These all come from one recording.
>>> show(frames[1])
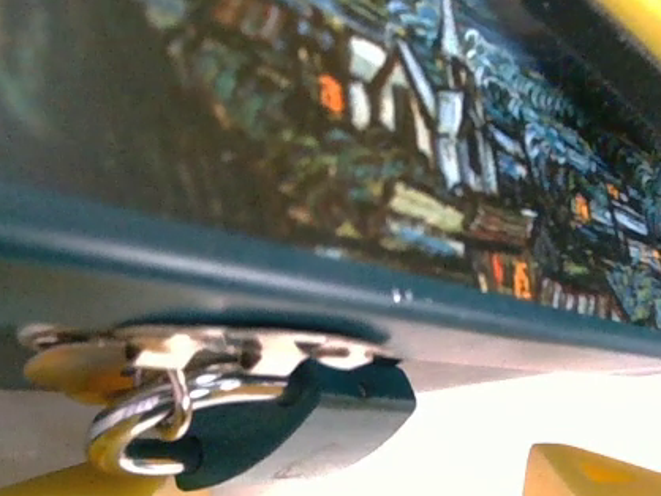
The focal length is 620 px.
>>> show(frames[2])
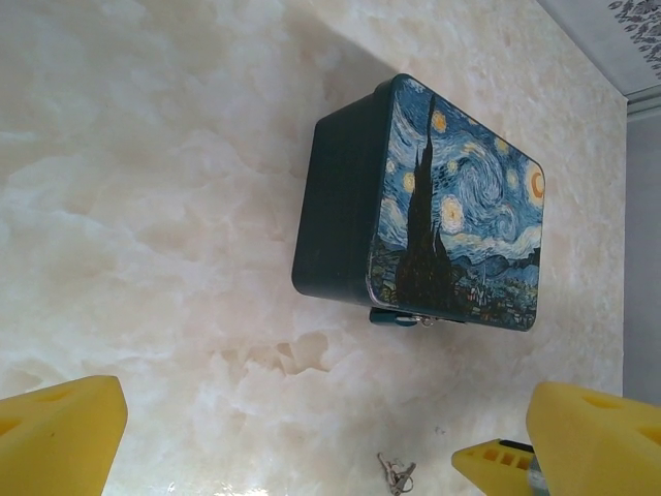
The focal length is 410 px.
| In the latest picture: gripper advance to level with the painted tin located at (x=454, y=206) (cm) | 16 |
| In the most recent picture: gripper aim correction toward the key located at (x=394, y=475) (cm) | right by 5, down by 22 |
